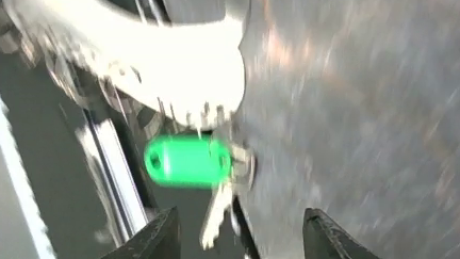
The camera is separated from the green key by 22.9 cm.
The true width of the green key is 2.6 cm.
